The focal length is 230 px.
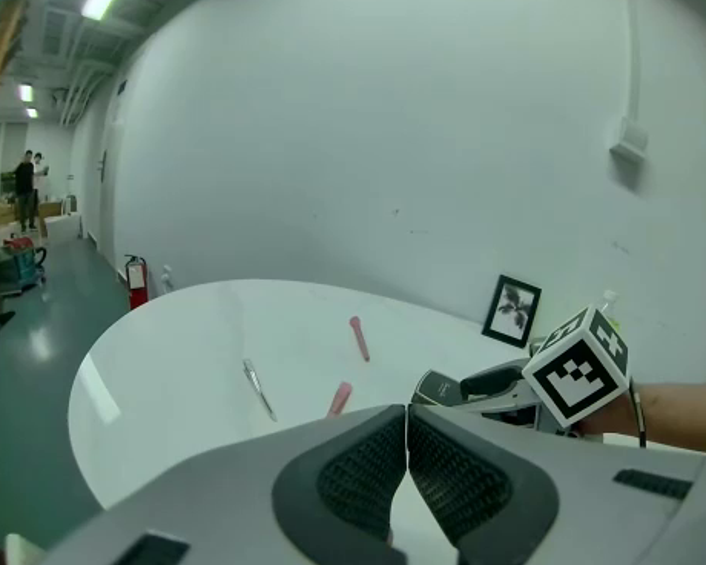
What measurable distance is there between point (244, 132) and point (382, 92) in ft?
1.790

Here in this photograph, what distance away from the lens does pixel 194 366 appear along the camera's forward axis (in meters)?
0.268

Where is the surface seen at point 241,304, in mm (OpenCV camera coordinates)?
(-212, 40, 436)

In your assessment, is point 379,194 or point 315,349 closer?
point 315,349

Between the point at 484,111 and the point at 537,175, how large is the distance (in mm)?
212

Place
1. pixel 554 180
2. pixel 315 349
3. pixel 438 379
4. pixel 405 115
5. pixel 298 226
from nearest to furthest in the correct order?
pixel 438 379 → pixel 315 349 → pixel 554 180 → pixel 405 115 → pixel 298 226

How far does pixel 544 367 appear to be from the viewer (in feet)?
0.456

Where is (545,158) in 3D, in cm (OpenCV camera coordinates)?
(44.5, -31.1, 40.1)

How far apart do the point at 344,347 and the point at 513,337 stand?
1.319 feet

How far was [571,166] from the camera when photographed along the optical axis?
373mm

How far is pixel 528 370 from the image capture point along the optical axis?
149 millimetres

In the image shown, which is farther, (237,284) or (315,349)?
(237,284)

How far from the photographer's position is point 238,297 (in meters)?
0.462

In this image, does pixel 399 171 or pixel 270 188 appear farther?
pixel 270 188

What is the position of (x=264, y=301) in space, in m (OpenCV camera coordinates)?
(-0.177, 0.037, 0.466)

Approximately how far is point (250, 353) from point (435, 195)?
523 mm

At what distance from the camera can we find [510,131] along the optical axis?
426 mm

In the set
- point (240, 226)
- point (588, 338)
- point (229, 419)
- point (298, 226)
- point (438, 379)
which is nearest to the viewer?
point (588, 338)

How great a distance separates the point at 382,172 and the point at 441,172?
156 millimetres

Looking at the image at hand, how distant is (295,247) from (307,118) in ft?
1.355

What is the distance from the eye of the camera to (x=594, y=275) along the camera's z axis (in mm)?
388

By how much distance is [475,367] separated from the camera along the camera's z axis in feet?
1.184

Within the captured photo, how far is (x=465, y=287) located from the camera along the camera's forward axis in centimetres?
55.1
